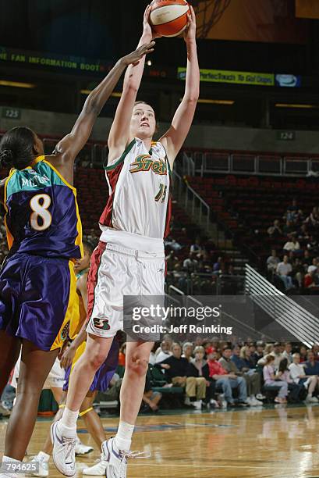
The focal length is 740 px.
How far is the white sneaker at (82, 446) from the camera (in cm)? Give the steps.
Edge pixels: (77, 435), (77, 455)
Physical span across the view ~ 19.1 cm
Span in the image = 455 - 435 = 20 px
Distance = focal length * physical span / span in the image = 740 * 19.1 / 20 = 706.7 cm
